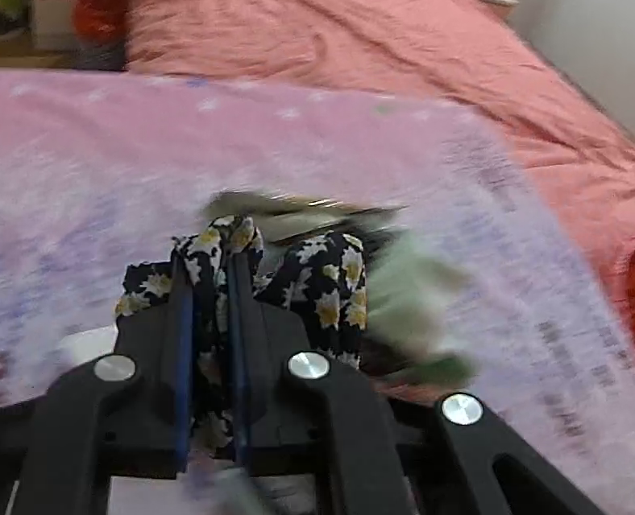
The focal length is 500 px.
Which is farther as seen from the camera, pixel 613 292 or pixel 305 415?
pixel 613 292

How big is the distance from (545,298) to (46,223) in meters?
0.39

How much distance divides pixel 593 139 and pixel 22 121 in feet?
4.51

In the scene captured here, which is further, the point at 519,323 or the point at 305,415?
the point at 519,323

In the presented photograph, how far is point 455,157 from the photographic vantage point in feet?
1.60

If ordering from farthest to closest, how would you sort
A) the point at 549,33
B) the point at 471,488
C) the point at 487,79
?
the point at 549,33, the point at 487,79, the point at 471,488

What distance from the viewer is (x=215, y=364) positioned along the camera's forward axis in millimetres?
109

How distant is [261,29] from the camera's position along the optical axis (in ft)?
3.84

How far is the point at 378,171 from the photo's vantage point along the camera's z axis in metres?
0.44

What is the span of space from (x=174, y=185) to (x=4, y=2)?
191.1 cm

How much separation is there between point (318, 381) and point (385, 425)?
0.047 feet

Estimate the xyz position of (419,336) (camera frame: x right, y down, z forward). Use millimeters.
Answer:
(55, 43, 259)

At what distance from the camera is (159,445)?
0.228 feet

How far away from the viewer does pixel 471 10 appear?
1.76 metres

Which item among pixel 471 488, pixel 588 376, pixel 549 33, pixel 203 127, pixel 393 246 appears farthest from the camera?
pixel 549 33

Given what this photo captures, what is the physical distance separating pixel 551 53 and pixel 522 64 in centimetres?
168.8

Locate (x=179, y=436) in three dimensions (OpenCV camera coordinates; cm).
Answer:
(-2.0, 2.9, 7.2)

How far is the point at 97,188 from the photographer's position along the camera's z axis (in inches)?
13.22

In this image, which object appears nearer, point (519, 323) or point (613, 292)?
point (519, 323)

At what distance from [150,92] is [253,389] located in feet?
1.38

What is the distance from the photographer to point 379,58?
1.24 m

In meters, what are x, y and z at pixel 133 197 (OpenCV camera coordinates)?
(-0.133, -0.042, 0.341)

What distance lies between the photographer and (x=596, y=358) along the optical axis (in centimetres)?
35.0
